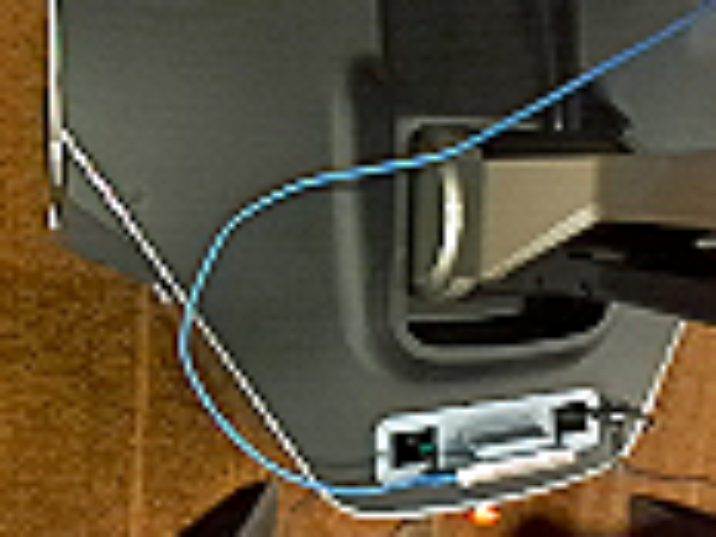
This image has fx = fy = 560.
Please report the distance between the lens and the spot at column 614, row 293. Measure in mm.

289

What is the depth value of the spot at column 552, row 361? Measure in mm.

500

please estimate depth for the spot at column 114, row 379
Measure in mm.

679

Pick the nearer of the spot at column 336, row 299 and the spot at column 558, row 21.

spot at column 336, row 299

Quick one: depth of the spot at column 219, row 336? Measure in mm.

396

please estimate depth for the spot at column 132, row 212
Measure in mm.

376

